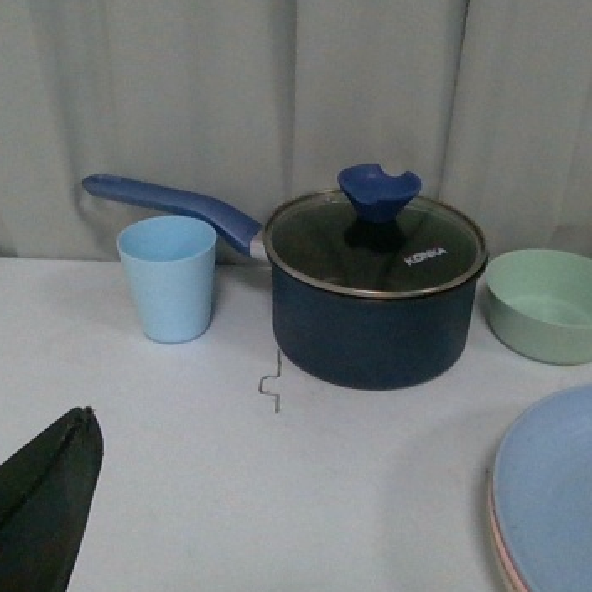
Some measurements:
Input: Were the photo reflected across its horizontal midline, where would the light blue cup end up, right or left?
Output: Left.
Input: Would turning the camera to the left make the light blue cup drift toward the edge of the frame?
Output: No.
